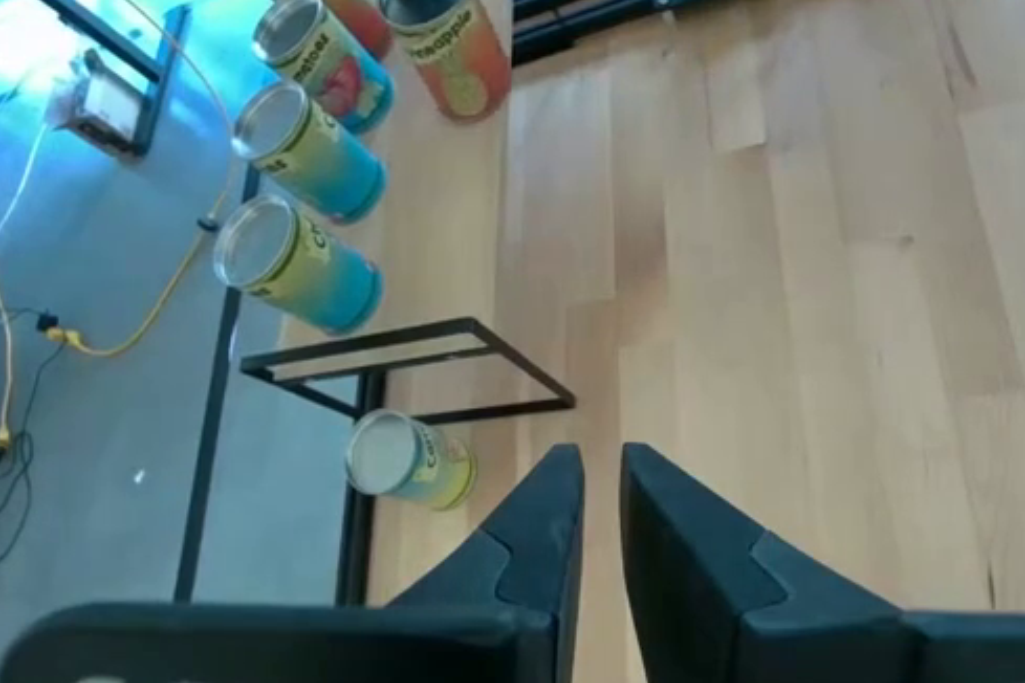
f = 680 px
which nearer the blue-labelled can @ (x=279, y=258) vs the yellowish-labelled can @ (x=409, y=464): the blue-labelled can
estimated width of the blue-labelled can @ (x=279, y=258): 6.2 cm
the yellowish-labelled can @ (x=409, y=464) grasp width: 5.9 cm
